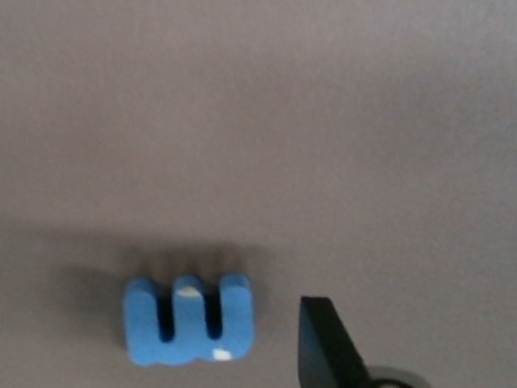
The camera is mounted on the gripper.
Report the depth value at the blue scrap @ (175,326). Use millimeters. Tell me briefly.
In this image, the depth of the blue scrap @ (175,326) is roughly 175 millimeters.
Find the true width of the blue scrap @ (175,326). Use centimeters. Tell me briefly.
The true width of the blue scrap @ (175,326) is 2.5 centimeters.
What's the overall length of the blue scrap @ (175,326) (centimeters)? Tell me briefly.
In the real world, the longest dimension of the blue scrap @ (175,326) is about 3.7 centimeters.
